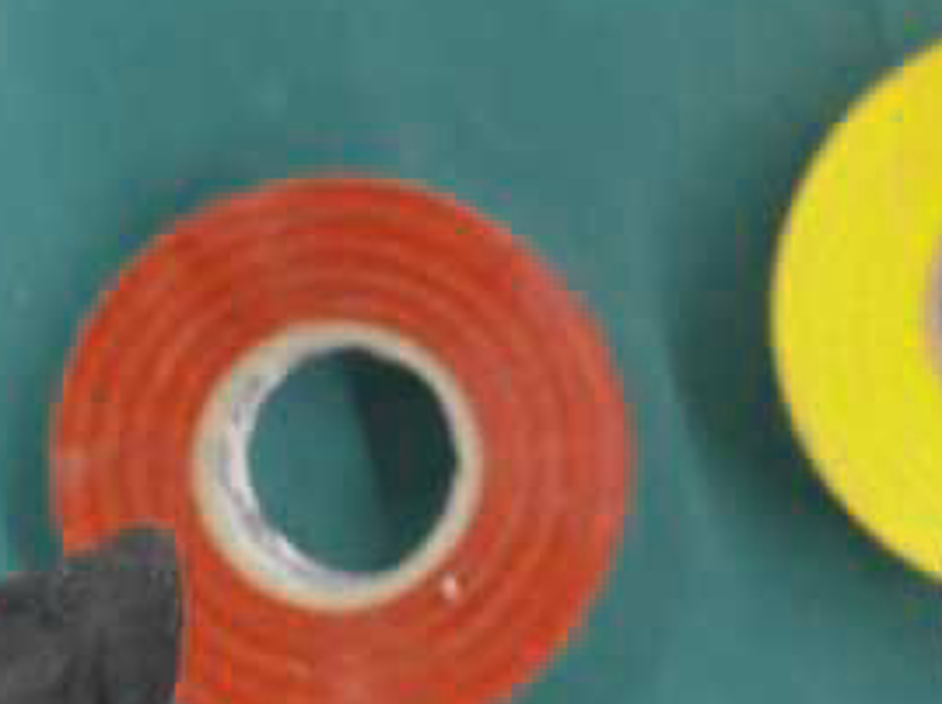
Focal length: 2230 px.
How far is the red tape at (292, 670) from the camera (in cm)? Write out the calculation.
Actual span ≈ 7.5 cm
Opposite edges: (178, 221), (513, 688)
Apparent span = sqrt((513 - 178)^2 + (688 - 221)^2) = 575 px
Distance = focal length * actual span / apparent span = 2230 * 7.5 / 575 = 29.1 cm
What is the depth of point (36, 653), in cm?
13.5
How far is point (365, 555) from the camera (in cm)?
30.9
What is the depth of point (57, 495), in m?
0.293
